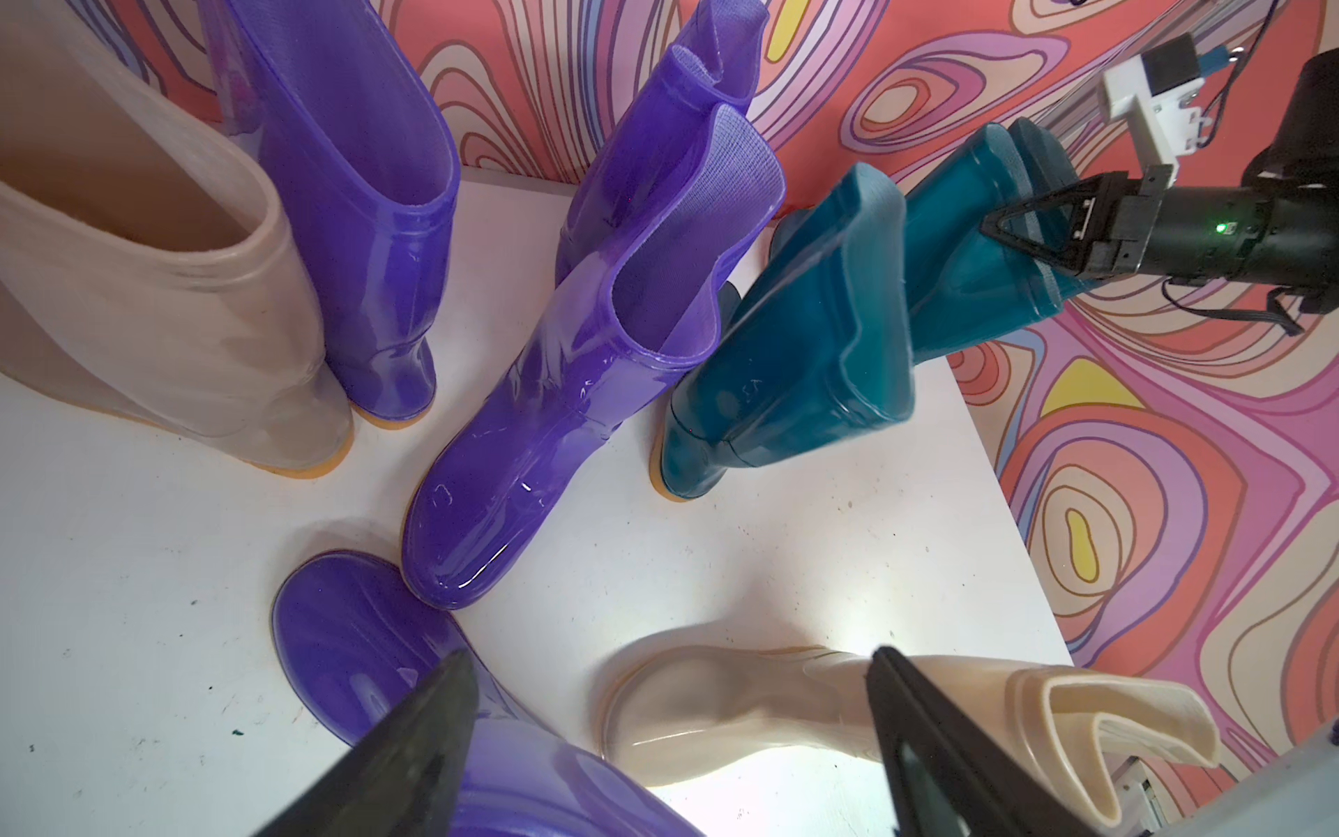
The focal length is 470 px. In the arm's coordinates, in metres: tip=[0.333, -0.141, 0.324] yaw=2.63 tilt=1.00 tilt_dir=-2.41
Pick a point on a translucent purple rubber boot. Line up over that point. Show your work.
Translucent purple rubber boot: pixel (360, 637)
Spot straight below the gripper: (481, 663)
Offset right in the picture ≈ -0.077 m
Offset up in the picture ≈ 0.014 m
Picture right, in the arm's axes = (cos(yaw), sin(yaw)) = (cos(2.63), sin(2.63)) = (-0.872, 0.490)
Picture up, in the arm's axes = (-sin(yaw), cos(yaw)) = (-0.490, -0.872)
Move = offset right · picture right + offset up · picture up = -0.077 · (-0.872, 0.490) + 0.014 · (-0.490, -0.872) = (0.060, -0.050) m
Goal = tip + move = (0.333, -0.141) + (0.060, -0.050) = (0.393, -0.191) m
Length of the move = √(0.060² + (-0.050)²) = 0.078 m
Lined up to begin with (within 0.02 m)? 0.078 ≥ 0.02, so no
